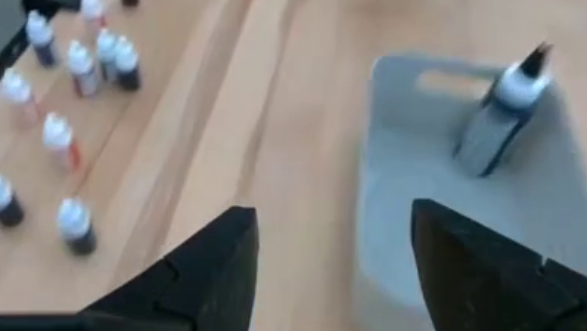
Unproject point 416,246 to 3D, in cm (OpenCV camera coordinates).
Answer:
(2.6, 1.7, 10.3)

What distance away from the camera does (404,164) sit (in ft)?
1.26

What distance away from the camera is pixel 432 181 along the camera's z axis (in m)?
0.38

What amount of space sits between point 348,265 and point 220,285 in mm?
266

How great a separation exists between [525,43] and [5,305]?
523mm

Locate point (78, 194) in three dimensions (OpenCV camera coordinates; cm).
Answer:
(-15.4, 2.0, 34.3)

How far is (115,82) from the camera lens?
0.41 metres

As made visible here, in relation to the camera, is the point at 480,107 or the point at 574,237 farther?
the point at 480,107

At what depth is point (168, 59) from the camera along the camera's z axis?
438 millimetres

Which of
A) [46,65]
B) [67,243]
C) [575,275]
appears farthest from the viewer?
[46,65]

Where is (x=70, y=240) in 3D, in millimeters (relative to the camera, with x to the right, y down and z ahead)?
(-139, 46, 299)

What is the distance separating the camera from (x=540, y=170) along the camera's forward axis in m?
0.34

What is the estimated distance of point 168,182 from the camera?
1.169 feet

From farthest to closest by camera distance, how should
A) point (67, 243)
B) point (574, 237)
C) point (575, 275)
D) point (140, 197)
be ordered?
point (140, 197) → point (67, 243) → point (574, 237) → point (575, 275)

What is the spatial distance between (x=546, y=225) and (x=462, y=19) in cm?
28.0

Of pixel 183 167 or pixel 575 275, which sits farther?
pixel 183 167

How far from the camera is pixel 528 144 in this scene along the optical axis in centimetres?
35.8

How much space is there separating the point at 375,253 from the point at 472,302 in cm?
26.1

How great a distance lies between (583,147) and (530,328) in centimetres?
42.5

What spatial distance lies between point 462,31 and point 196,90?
293 millimetres

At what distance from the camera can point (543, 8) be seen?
554mm

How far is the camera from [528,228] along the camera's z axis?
35.1cm

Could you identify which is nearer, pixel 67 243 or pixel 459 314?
pixel 459 314
